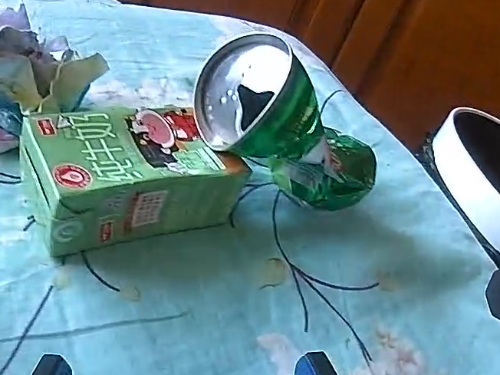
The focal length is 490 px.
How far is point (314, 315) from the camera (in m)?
0.22
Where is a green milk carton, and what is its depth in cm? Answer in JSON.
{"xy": [110, 175], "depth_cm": 18.7}
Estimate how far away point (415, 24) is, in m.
0.64
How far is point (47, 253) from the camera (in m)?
0.20
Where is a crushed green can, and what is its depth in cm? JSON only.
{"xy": [254, 99], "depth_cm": 20.8}
